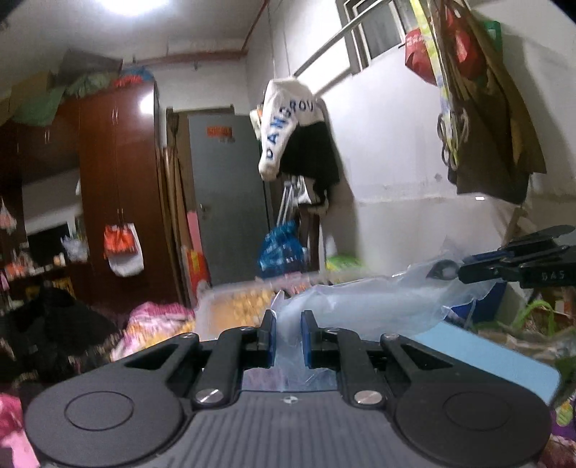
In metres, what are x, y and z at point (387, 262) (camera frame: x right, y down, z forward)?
(0.469, 0.031, 1.222)

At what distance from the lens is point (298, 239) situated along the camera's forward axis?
6.261ft

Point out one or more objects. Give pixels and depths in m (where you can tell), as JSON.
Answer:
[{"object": "grey door", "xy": [226, 187], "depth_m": 2.611}, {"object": "light blue flat panel", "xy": [485, 356], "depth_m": 0.333}, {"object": "clear plastic bag", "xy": [345, 306]}]

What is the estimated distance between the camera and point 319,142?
1.406 metres

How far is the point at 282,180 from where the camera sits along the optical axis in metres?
2.496

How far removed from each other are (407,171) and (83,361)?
1.518 metres

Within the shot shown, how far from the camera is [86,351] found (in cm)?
82.0

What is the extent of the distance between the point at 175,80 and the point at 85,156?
4.511 feet

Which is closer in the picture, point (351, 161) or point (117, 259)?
point (351, 161)

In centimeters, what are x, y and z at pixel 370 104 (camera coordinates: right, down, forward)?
(38.9, -72.1, 108.7)

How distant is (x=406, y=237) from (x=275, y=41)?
2.023 metres

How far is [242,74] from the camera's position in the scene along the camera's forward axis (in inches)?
103.71

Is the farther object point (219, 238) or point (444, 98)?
point (219, 238)

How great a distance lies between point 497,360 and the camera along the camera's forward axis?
311 millimetres

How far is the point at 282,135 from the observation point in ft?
4.002

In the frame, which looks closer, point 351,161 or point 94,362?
point 94,362

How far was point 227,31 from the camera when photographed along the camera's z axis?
2.161 m

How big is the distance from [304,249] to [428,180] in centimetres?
99.0
